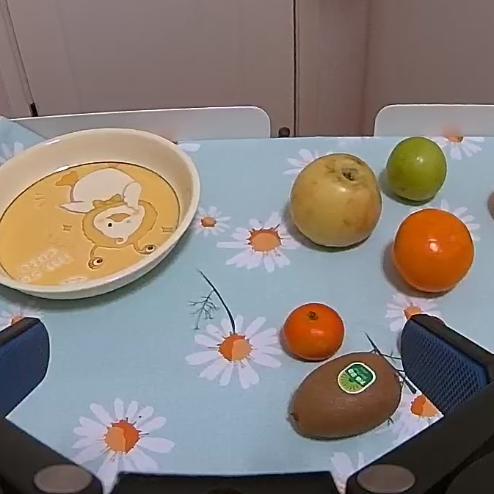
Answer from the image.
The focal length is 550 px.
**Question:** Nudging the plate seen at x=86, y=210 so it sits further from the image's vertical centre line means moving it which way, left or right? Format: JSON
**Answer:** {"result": "left"}

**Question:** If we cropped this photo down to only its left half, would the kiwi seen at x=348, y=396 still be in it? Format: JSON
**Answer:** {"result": "no"}

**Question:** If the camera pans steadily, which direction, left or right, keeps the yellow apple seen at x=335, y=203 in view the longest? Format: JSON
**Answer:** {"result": "right"}

